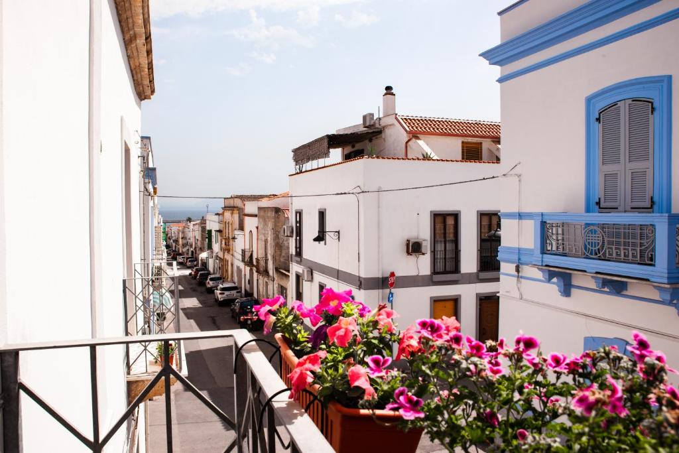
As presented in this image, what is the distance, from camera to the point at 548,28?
6566mm

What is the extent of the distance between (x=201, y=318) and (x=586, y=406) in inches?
897

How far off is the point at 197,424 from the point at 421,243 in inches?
279

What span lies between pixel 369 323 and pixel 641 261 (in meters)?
4.49

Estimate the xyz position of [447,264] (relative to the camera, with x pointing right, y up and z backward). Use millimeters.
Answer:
(3104, -1089, -13828)

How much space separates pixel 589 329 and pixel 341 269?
28.1 ft

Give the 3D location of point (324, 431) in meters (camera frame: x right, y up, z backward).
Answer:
(-0.06, -0.77, -1.80)

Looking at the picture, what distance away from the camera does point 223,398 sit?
12250 millimetres

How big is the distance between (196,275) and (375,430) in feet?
128

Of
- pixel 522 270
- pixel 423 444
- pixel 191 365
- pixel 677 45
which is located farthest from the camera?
pixel 191 365

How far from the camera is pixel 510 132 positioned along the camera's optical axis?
24.6 feet

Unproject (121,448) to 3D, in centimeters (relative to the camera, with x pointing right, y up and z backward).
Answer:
(-194, -198, -429)

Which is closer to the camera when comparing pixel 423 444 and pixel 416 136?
pixel 423 444

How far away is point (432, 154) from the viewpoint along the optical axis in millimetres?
15648

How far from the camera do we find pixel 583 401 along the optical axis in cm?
105

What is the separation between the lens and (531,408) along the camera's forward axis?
50.9 inches

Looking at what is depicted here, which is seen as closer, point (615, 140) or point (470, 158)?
point (615, 140)

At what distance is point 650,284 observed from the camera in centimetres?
504

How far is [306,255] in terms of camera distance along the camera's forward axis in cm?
1756

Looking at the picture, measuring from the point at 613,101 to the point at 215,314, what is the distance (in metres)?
20.7

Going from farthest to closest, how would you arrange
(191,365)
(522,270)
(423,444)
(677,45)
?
(191,365), (423,444), (522,270), (677,45)

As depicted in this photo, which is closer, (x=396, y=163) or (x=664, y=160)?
(x=664, y=160)

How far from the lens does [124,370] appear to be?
17.0 ft
